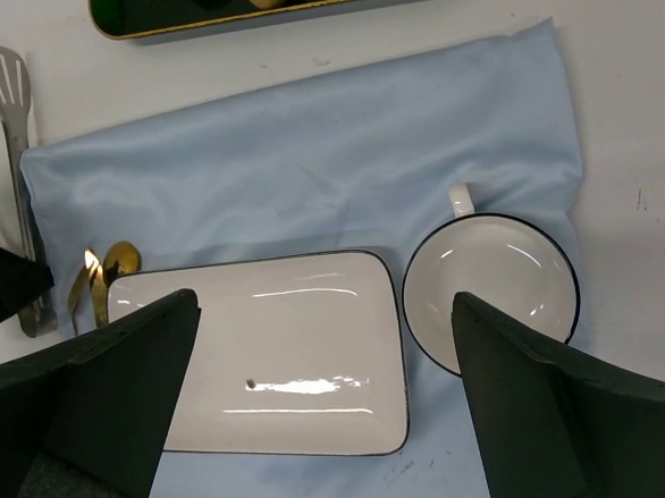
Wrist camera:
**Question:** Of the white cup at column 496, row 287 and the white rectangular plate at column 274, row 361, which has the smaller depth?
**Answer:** The white cup.

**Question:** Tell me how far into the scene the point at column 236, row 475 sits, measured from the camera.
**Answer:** 389 mm.

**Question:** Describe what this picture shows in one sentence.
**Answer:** A gripper's two dark fingers are over a light blue cloth on a white surface, with a white rectangular dish, a white cup with a dark rim, and some gold-coloured cutlery on the cloth, a slotted utensil to the left and part of a green tray at the top.

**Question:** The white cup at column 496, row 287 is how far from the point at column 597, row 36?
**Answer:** 181 mm.

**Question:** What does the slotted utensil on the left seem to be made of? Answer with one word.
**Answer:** Metal

